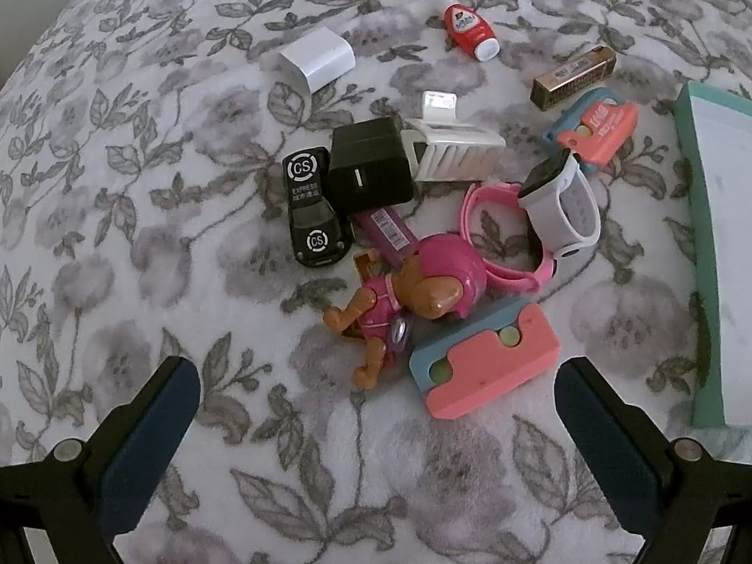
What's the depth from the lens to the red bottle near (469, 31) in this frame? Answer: Maybe 28.1cm.
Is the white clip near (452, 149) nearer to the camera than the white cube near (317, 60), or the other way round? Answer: It looks like the white clip is nearer.
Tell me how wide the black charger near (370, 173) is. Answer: Somewhere near 4.4cm.
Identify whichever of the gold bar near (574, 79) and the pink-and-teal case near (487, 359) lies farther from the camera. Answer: The gold bar sits farther back.
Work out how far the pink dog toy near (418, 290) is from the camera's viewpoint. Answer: 18.1cm, roughly.
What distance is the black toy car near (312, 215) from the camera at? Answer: Its depth is about 22.9cm.
